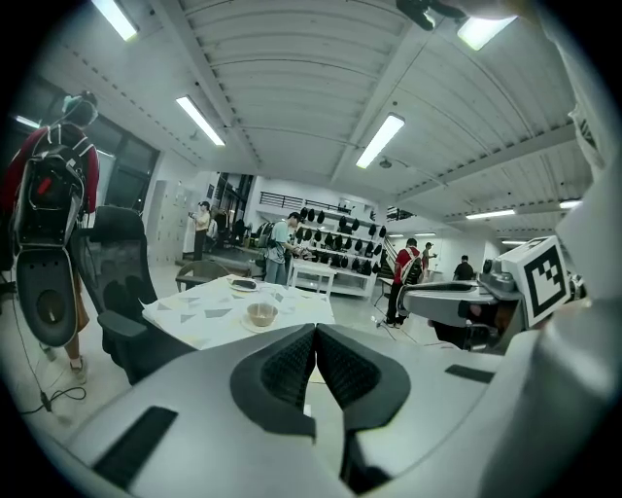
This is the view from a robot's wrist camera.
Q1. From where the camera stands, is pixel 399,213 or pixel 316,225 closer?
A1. pixel 316,225

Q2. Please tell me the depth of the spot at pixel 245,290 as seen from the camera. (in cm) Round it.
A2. 76

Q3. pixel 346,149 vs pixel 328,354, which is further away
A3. pixel 346,149

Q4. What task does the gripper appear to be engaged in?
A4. Possibly handling items on the table, though this is uncertain.

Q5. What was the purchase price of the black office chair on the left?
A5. The price of the chair cannot be determined from the photo.

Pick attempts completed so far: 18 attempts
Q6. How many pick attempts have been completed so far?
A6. 18 attempts

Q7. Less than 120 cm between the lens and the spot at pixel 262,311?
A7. yes

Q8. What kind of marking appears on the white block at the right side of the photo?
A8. It bears a black-and-white square marker with a blocky, pixel-like pattern.

